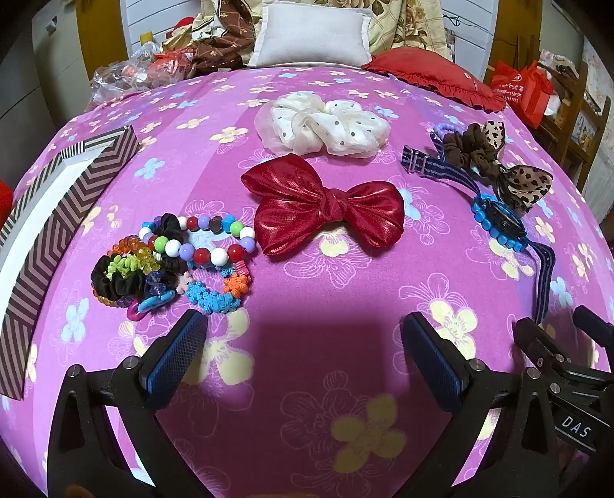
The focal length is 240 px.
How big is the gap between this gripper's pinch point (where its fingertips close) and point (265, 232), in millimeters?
50

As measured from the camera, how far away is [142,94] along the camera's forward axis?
452mm

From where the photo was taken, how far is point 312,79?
14.54 inches

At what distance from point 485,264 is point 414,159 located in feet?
0.342

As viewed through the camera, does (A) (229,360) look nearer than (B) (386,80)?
Yes

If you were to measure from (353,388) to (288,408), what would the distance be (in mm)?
32

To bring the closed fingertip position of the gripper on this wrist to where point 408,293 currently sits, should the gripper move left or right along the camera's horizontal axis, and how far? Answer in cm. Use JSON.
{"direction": "right", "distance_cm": 5.9}

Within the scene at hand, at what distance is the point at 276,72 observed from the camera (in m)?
0.423

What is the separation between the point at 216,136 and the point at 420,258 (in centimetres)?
23.5

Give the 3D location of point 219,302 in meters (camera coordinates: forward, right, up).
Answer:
(0.114, -0.043, -0.027)

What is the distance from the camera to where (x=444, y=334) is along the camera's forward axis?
0.108 metres

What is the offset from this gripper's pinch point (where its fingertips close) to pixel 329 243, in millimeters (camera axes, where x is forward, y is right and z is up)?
(13, 16, 39)

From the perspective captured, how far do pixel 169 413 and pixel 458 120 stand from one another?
1.665 ft

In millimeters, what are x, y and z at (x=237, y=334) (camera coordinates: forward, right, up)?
(111, -33, -42)

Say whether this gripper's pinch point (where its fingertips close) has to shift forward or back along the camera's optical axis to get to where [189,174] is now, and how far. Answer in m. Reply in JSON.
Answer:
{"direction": "forward", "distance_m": 0.056}

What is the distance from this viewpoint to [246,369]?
0.329 ft

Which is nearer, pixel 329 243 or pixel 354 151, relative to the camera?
pixel 329 243

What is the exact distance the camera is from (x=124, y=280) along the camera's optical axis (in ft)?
0.342

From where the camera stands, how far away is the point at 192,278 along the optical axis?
0.405ft

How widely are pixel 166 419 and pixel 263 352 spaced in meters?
0.066

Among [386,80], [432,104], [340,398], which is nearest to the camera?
[340,398]

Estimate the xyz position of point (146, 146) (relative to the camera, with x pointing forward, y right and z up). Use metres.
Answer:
(0.232, -0.202, 0.133)

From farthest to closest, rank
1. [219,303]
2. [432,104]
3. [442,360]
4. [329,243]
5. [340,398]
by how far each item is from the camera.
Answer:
1. [432,104]
2. [329,243]
3. [219,303]
4. [340,398]
5. [442,360]

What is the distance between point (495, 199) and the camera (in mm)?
171

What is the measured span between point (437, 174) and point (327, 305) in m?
0.153

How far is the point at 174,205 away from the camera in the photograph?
6.46 inches

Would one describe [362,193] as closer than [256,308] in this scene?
No
